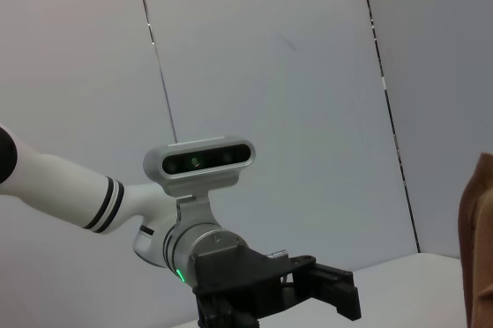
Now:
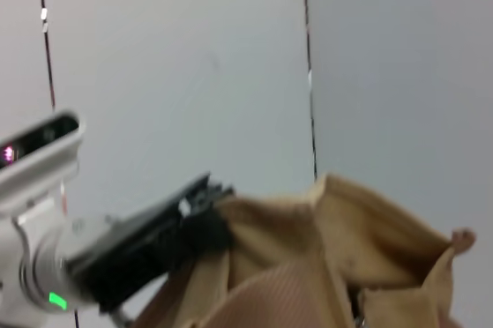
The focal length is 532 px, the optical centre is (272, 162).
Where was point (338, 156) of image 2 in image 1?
[413, 111]
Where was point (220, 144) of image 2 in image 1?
[305, 114]
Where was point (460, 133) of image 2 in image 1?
out of view
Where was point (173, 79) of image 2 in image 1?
[258, 62]
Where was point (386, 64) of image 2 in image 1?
[448, 15]
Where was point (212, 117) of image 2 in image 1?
[295, 91]
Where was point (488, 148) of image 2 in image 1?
out of view
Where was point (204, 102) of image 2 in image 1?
[286, 79]
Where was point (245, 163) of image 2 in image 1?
[329, 129]
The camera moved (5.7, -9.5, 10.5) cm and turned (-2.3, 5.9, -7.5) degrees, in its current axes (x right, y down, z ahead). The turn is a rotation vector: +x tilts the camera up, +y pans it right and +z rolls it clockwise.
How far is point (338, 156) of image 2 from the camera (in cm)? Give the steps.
In image 1: (413, 111)
Lens distortion: small
With the camera's turn undone = (413, 111) rotated by (2.3, -5.9, 7.5) degrees = (363, 106)
Disparity in y = 106 - 156 = -50 px
Pixels from centre = 106 - 162 = -56 px
Depth = (focal length × move down - pixels from centre × move ahead) / disparity = (532 × (-9.5) - (-56) × 10.5) / (-50) = (-5054 - (-588)) / (-50) = -4466 / (-50) = 89.3 cm
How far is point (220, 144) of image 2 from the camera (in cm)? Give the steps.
In image 1: (305, 114)
Lens distortion: small
With the camera's turn undone = (305, 114) rotated by (2.3, -5.9, 7.5) degrees = (258, 94)
Disparity in y = 94 - 144 = -50 px
Pixels from centre = 94 - 162 = -68 px
Depth = (focal length × move down - pixels from centre × move ahead) / disparity = (532 × (-9.5) - (-68) × 10.5) / (-50) = (-5054 - (-714)) / (-50) = -4340 / (-50) = 86.8 cm
